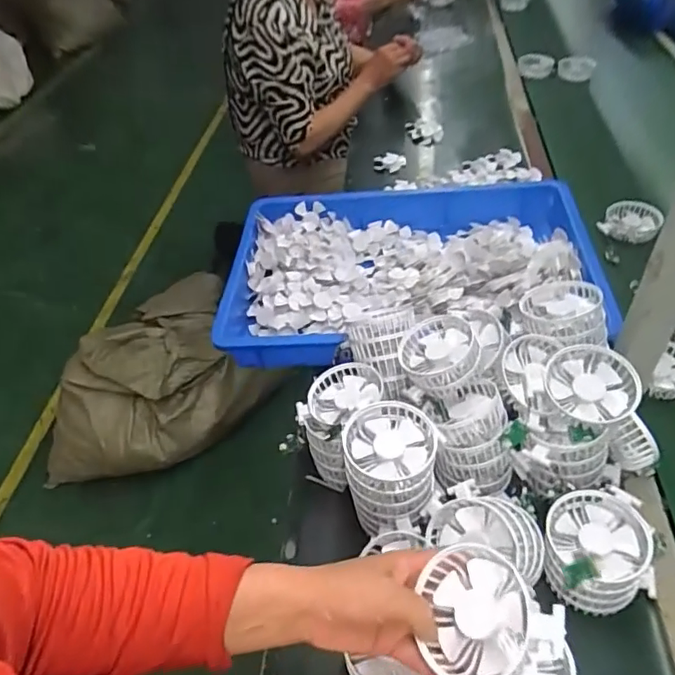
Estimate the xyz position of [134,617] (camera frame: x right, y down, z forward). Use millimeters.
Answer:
(-138, 191, 360)

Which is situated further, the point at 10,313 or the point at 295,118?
the point at 10,313

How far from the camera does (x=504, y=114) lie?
1.185 m

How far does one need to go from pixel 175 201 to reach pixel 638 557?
6.876 ft

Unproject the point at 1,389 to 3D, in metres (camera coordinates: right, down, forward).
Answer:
(-1.188, 0.185, 1.866)

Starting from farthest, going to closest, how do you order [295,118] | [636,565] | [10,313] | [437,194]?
[10,313], [295,118], [437,194], [636,565]

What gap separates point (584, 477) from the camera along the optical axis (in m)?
0.567

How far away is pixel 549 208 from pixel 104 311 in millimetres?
1640

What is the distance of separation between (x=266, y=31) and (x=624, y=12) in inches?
42.06

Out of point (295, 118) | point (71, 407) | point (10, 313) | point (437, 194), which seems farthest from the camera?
point (10, 313)

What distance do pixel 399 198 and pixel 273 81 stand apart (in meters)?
0.452

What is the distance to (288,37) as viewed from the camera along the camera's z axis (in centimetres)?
117.2

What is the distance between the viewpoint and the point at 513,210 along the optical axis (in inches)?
37.66

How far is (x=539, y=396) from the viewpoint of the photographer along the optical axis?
1.839ft

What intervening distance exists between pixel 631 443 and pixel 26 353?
6.400ft

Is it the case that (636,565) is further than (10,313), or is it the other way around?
(10,313)

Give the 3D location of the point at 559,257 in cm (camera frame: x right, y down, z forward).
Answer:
(32.3, -11.7, 76.9)

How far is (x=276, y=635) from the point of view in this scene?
379mm

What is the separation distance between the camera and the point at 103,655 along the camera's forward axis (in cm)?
35.6

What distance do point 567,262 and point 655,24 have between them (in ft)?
3.905

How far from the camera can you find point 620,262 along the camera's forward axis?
884 mm

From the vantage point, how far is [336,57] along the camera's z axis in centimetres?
128.9

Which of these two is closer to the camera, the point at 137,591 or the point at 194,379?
the point at 137,591
